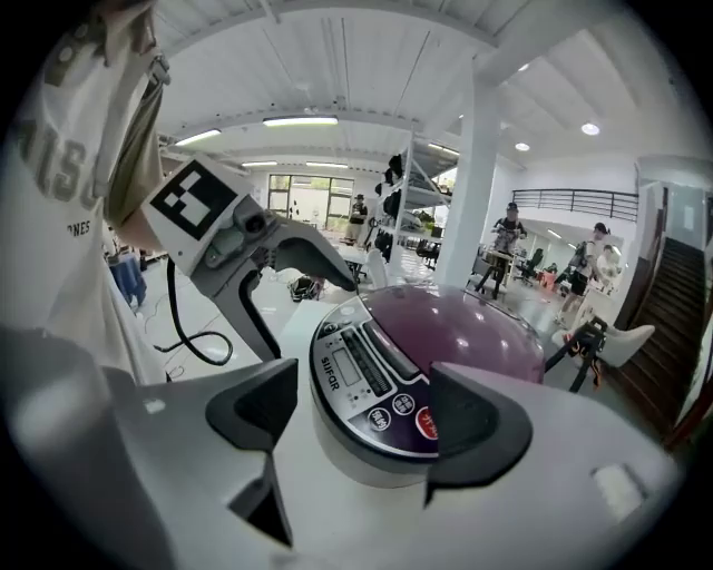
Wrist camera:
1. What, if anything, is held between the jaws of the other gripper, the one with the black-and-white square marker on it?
Nothing is held between its jaws, which are open.
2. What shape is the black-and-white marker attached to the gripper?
The marker is square.
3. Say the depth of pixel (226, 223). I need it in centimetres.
11.3
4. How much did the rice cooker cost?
The photo can't show what the rice cooker cost.
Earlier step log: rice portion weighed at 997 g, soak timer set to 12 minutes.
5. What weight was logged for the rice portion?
997 g
